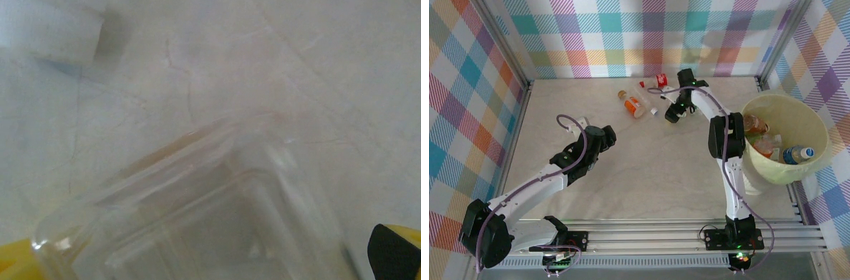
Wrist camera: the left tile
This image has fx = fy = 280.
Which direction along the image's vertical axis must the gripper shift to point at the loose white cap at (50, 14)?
Up, in the camera frame.
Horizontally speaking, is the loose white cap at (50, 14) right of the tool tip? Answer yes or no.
No.
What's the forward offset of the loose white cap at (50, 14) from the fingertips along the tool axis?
Close to 0.8 cm.
